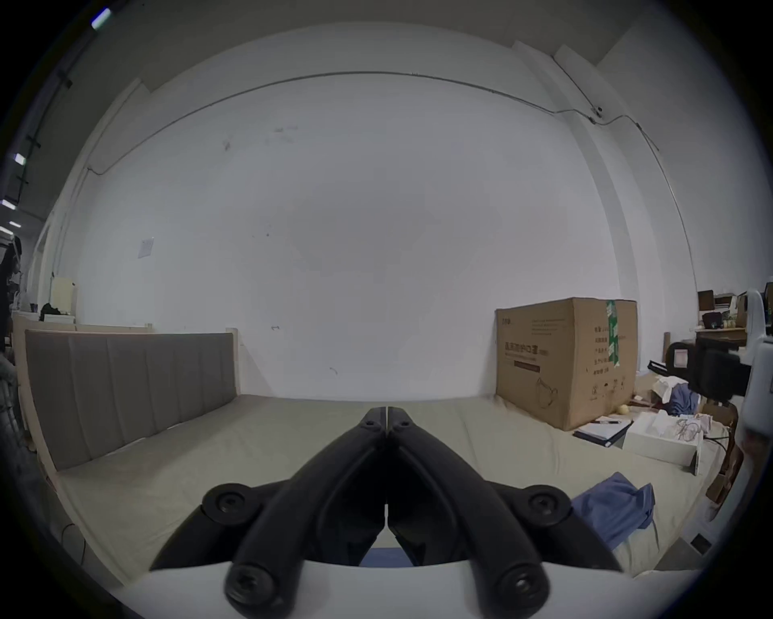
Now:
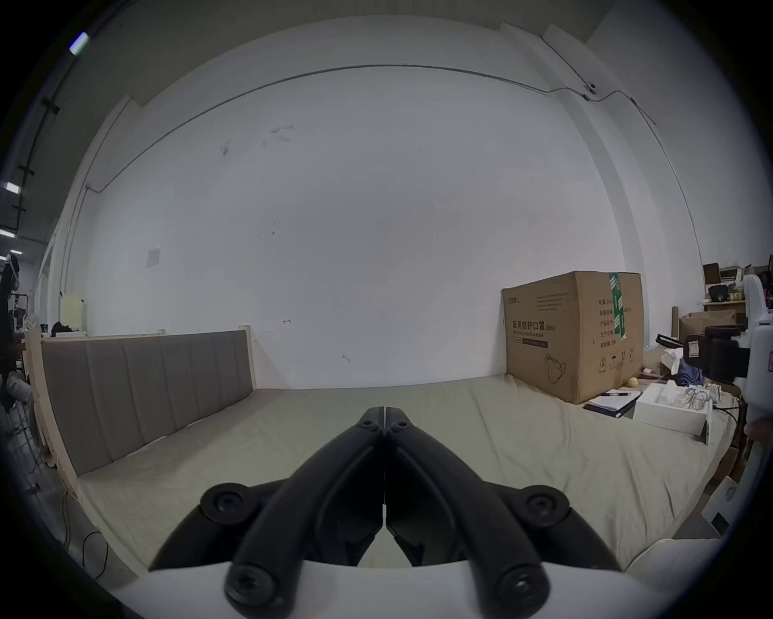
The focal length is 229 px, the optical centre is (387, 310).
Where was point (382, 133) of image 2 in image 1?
[387, 142]
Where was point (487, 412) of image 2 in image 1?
[475, 435]
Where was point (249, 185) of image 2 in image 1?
[248, 184]
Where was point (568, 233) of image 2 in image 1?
[565, 255]
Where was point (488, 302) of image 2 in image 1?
[480, 322]
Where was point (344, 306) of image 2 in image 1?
[334, 316]
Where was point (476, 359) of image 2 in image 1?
[466, 379]
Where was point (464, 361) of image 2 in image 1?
[453, 380]
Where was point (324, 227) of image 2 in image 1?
[320, 233]
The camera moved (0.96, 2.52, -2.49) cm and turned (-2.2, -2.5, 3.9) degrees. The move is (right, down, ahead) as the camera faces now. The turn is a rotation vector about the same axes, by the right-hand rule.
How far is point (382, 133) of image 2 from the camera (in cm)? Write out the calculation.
In image 1: (387, 142)
Lens distortion: too large to triangulate
Depth by eye ≈ 130.0 cm
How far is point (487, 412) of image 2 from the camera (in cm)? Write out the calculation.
In image 1: (475, 435)
Lens distortion: too large to triangulate
Depth by eye ≈ 72.1 cm
